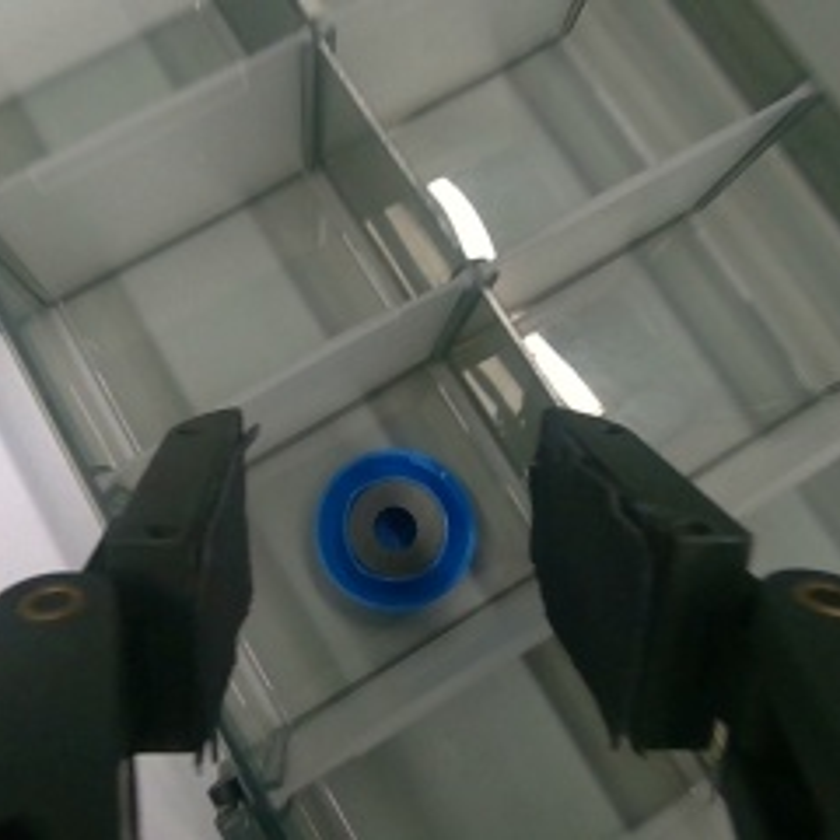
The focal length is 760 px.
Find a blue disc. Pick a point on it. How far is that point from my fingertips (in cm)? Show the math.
Where the fingertips would meet: at (384, 464), depth ~ 11.2 cm
Blue disc: at (393, 519), depth ~ 14.2 cm
Forward = object depth - fingertip depth = 14.2 - 11.2 = 3.0 cm
Right of the fingertips ~ 0.4 cm
Down from the fingertips ~ 1.2 cm
Total distance = sqrt(forward**2 + right**2 + down**2) = sqrt(3.0**2 + 0.4**2 + 1.2**2) = 3.3 cm
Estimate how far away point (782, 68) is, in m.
0.122
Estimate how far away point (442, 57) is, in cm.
14.9
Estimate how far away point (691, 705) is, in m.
0.071
